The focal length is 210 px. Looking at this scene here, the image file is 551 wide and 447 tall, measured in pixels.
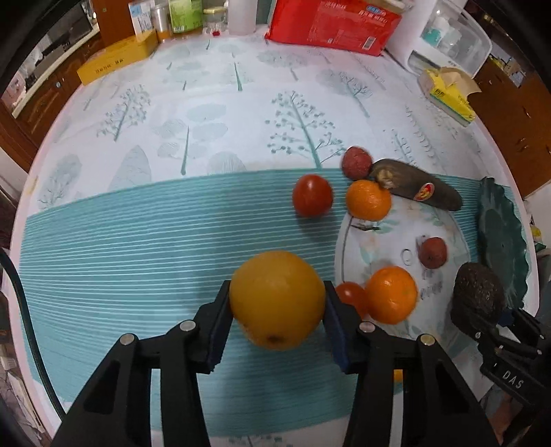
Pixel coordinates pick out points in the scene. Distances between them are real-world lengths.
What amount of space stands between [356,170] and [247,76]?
0.674ft

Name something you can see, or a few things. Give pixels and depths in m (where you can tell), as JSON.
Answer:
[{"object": "white organiser", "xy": [447, 37]}, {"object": "large yellow-orange orange", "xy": [277, 299], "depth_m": 0.087}, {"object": "white floral plate", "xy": [395, 237], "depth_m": 0.178}]

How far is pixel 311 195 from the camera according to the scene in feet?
0.500

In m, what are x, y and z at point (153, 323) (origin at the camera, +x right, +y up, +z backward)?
(-0.094, -0.070, -0.134)

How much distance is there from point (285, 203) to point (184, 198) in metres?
0.087

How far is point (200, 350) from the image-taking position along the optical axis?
2.60 inches

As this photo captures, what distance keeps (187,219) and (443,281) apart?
0.853 ft

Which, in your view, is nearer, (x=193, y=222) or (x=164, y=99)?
(x=193, y=222)

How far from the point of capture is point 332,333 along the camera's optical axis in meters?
0.085

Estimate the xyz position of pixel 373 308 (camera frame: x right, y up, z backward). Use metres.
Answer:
(0.071, -0.054, -0.133)

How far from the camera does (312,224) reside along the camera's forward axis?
6.79 inches

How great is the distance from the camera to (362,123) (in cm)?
22.3

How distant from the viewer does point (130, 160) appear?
6.89 inches

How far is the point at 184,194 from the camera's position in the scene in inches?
6.66

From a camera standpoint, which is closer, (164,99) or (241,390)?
(241,390)

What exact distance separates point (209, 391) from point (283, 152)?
0.218m

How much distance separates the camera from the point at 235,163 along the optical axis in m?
0.183

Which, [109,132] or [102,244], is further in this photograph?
[109,132]
